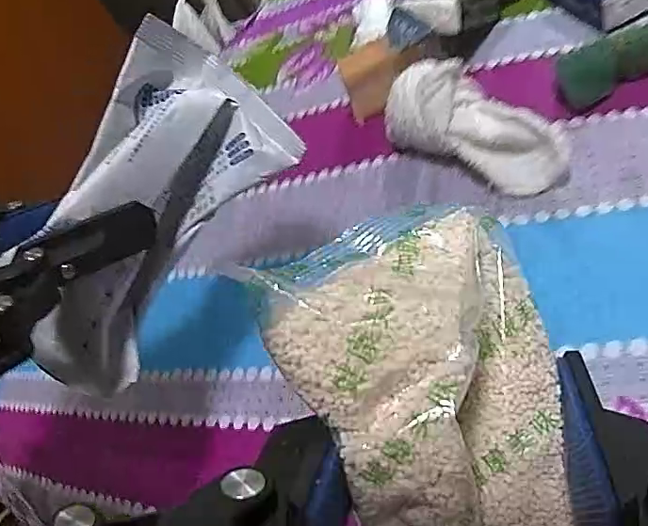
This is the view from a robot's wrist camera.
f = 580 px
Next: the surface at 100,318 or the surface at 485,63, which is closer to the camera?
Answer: Going with the surface at 100,318.
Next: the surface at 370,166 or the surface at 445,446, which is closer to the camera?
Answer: Going with the surface at 445,446.
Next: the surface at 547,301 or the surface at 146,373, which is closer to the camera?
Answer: Going with the surface at 547,301.
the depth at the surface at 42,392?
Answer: 35.0 cm.
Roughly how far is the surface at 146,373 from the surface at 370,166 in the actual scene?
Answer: ~16.7 cm
